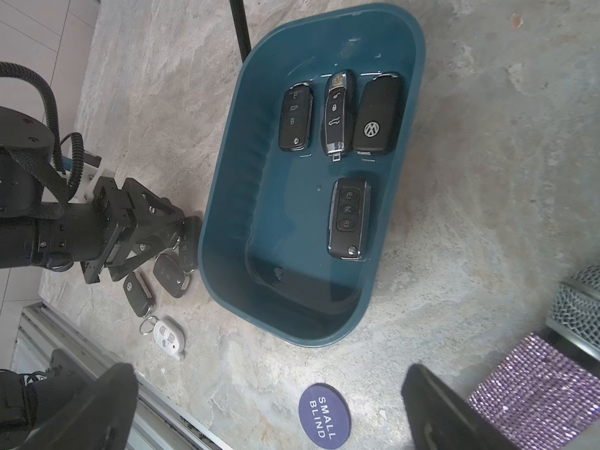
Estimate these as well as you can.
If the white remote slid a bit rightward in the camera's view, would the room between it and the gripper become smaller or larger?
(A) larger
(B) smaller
(B)

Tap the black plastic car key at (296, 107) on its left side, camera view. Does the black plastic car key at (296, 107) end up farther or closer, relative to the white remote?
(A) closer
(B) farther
(B)

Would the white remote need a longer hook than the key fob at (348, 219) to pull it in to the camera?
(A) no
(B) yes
(B)

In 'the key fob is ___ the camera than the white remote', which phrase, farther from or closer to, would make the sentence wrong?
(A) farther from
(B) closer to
(A)

